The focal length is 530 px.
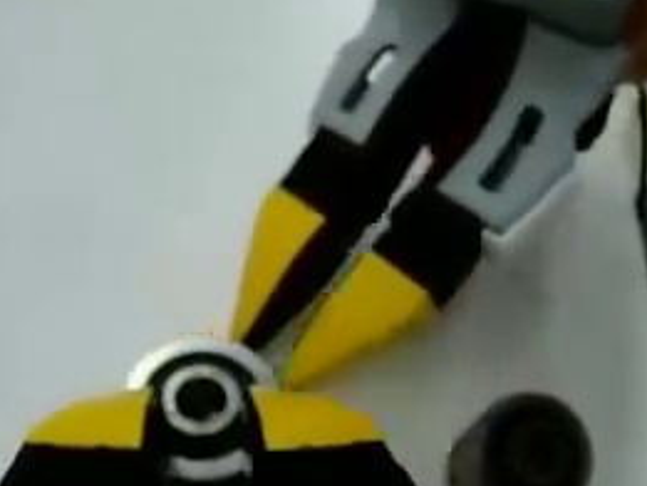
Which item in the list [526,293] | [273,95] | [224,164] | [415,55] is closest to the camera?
[415,55]

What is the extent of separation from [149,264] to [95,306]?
0.025 metres

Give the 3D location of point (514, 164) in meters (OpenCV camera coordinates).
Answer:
(0.051, -0.018, 0.133)

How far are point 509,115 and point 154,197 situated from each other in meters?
0.131

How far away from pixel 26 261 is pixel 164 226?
0.172 ft

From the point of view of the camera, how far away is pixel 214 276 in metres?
0.176

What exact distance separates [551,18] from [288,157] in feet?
0.405

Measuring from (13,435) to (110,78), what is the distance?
183 millimetres

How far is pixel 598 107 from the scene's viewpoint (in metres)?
0.127

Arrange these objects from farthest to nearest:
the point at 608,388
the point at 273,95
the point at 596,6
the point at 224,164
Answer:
1. the point at 273,95
2. the point at 224,164
3. the point at 608,388
4. the point at 596,6

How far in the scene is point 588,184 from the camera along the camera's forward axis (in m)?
0.238

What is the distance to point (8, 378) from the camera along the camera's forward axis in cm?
13.7

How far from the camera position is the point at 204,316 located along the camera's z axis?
0.543ft

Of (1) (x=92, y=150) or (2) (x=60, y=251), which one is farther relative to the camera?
(1) (x=92, y=150)

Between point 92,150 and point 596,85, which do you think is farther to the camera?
point 92,150

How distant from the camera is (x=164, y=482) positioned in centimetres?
12.1

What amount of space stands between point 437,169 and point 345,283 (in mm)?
38

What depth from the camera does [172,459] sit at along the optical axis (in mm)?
117

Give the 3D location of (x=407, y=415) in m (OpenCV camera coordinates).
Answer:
(0.027, 0.052, 0.155)

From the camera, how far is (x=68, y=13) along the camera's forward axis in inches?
11.04

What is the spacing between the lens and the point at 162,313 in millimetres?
163

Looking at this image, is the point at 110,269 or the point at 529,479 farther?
the point at 110,269

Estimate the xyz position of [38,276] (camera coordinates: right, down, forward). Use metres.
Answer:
(-0.096, 0.014, 0.162)
